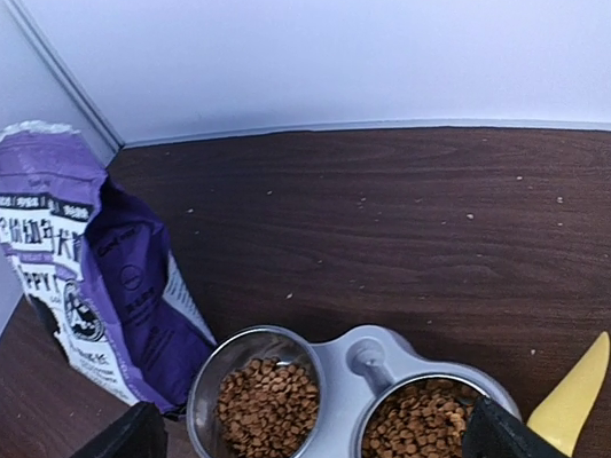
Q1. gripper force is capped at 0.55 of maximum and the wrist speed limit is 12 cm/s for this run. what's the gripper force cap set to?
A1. the gripper force is capped at 0.55 of maximum.

Q2. Tell me the distance from the viewpoint to the surface at (354, 362). Round it. Reply in plain English.
A2. I'd estimate 32 cm.

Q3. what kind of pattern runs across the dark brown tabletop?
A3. streaky wood grain

Q4. In terms of depth, which comes first from the camera: the surface at (343, 128) or the feeder located at (365, 364)? Reply in plain English.
A4. The feeder located at (365, 364) is the nearer one.

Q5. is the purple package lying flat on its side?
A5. no, it's standing upright.

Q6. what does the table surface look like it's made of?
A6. it seems to be made of dark wood or a wood-look laminate.

